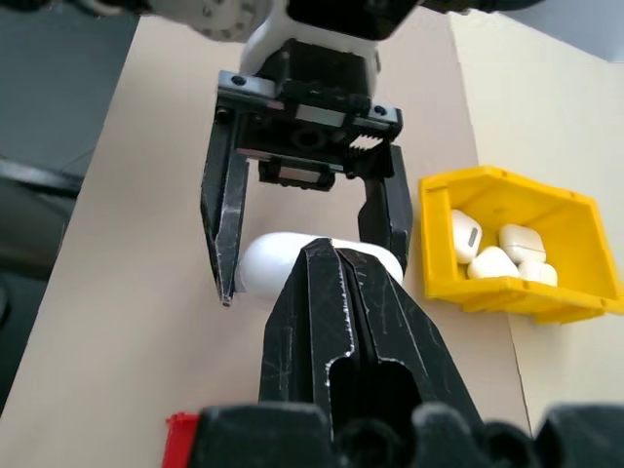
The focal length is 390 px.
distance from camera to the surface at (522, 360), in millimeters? Roughly 350mm.
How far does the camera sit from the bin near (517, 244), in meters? The depth is 0.385m.
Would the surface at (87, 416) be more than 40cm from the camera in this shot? No
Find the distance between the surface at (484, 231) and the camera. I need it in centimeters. It's about 39.4cm away.
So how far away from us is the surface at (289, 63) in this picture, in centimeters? I'd estimate 13.9cm.
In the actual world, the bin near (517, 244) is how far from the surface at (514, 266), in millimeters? 33mm
